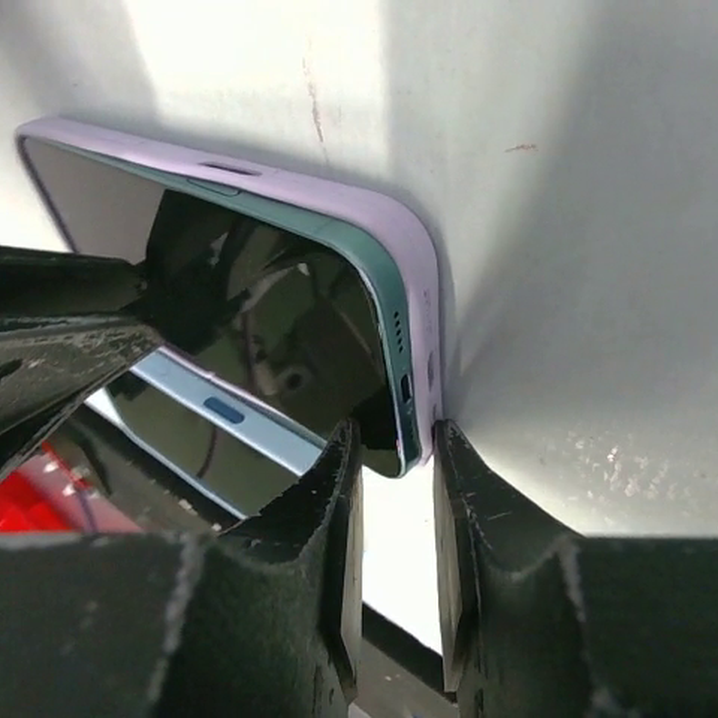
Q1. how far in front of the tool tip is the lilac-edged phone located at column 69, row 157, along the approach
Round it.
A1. 6 cm

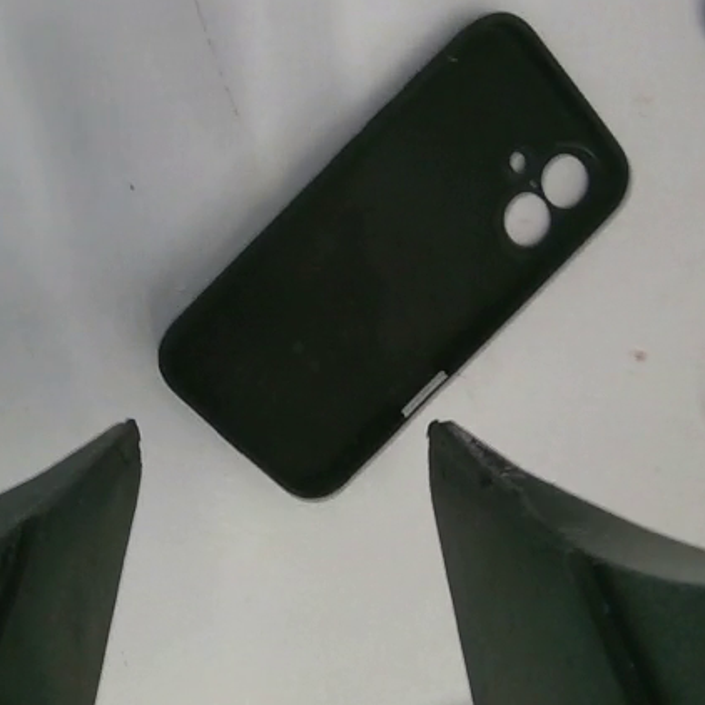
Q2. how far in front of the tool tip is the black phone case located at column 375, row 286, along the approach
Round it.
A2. 7 cm

